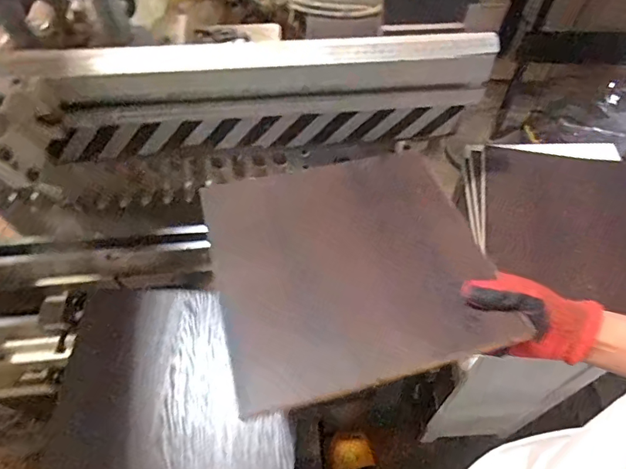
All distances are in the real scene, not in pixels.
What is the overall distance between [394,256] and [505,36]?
2.258 m

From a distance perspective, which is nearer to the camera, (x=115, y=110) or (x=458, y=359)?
(x=458, y=359)

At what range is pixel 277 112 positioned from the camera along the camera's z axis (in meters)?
0.599

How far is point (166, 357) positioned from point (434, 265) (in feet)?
1.087

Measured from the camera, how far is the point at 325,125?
2.036 ft

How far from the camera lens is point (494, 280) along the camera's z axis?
1.360 feet

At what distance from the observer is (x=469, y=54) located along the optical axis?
0.541 metres

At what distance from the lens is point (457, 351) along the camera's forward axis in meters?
0.390

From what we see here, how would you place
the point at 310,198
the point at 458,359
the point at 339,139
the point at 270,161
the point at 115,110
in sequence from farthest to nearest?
the point at 270,161 → the point at 339,139 → the point at 115,110 → the point at 310,198 → the point at 458,359

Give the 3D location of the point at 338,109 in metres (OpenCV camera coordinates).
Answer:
(0.035, -0.155, 0.597)

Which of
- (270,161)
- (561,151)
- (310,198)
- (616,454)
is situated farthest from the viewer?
(561,151)

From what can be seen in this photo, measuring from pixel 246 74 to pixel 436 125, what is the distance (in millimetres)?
255

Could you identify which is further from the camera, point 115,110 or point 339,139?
point 339,139

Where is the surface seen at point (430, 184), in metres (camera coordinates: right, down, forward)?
(0.140, -0.057, 0.535)

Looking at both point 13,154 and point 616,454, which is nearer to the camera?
point 616,454

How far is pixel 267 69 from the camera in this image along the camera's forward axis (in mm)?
548

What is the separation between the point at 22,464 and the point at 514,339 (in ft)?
4.491

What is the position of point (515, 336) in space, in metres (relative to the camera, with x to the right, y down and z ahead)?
(0.186, 0.094, 0.394)

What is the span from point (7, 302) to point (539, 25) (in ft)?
7.917

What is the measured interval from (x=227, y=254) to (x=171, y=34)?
0.569 m

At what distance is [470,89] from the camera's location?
0.576 meters

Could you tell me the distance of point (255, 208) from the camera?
52.2 cm

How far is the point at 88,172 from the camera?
684mm
